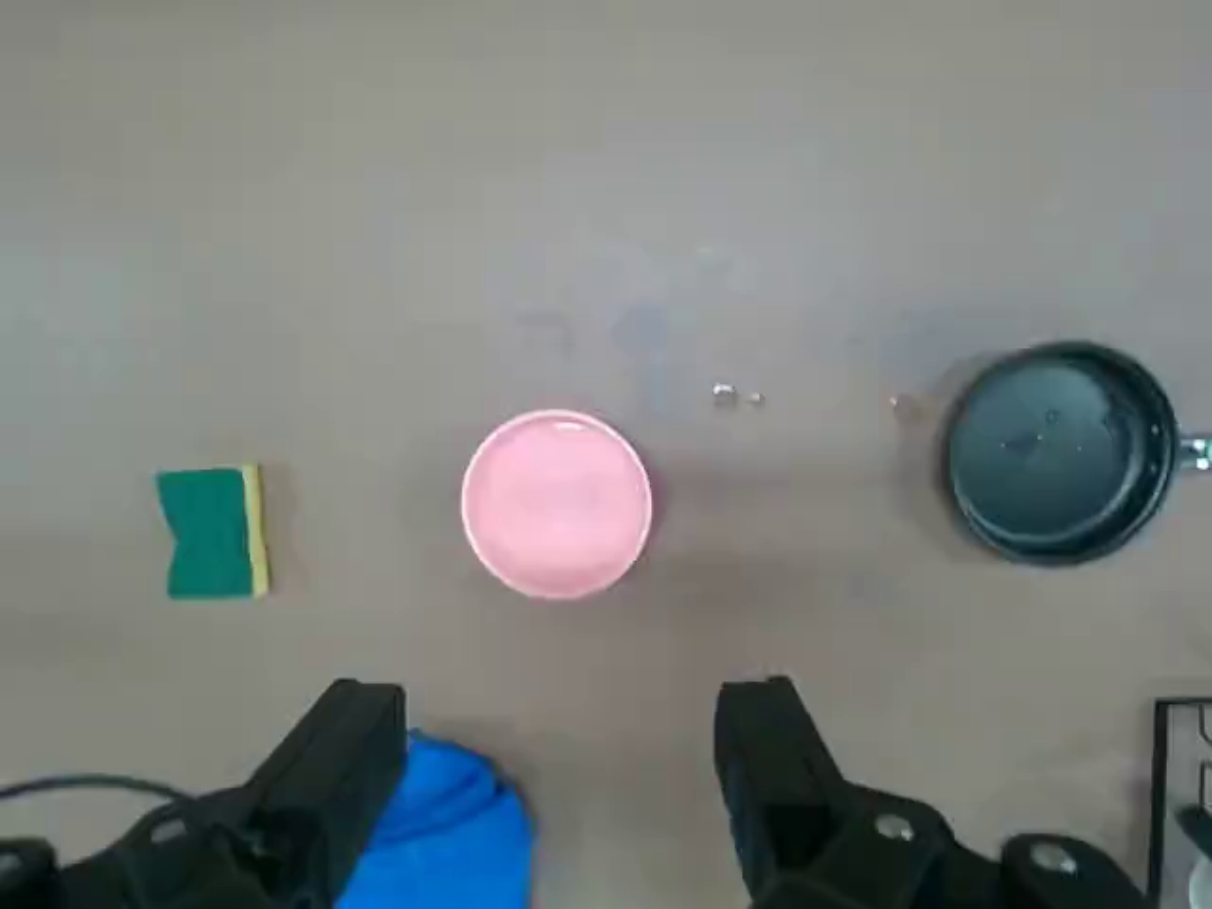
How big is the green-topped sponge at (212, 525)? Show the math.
Real size ≈ 10.2 cm
Endpoints: (207, 470), (219, 598)
Apparent size = √((219 - 207)² + (598 - 470)²) = 129 px
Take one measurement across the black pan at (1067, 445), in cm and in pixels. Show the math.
Real size ≈ 16.3 cm
Endpoints: (971, 530), (1149, 374)
Apparent size = √((1149 - 971)² + (530 - 374)²) = 237 px
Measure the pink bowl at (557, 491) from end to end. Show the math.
Real size ≈ 13.7 cm
Endpoints: (557, 409), (557, 599)
Apparent size = 599 - 409 = 190 px
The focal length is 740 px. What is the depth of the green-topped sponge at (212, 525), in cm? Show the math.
Depth = focal length · real size / apparent size = 740 · 10.2 / 129 = 58.5 cm
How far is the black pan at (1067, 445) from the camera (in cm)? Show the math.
Depth = focal length · real size / apparent size = 740 · 16.3 / 237 = 50.9 cm
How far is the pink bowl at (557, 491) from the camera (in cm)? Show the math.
Depth = focal length · real size / apparent size = 740 · 13.7 / 190 = 53.4 cm
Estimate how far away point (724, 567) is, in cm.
57.0
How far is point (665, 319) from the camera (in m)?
0.54
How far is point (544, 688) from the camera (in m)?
0.59
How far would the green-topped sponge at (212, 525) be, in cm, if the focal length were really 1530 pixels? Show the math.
Depth = focal length · real size / apparent size = 1530 · 10.2 / 129 = 121.0 cm
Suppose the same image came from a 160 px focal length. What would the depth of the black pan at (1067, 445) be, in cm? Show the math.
Depth = focal length · real size / apparent size = 160 · 16.3 / 237 = 11.0 cm
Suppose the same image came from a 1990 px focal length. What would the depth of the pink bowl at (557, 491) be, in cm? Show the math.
Depth = focal length · real size / apparent size = 1990 · 13.7 / 190 = 143.5 cm
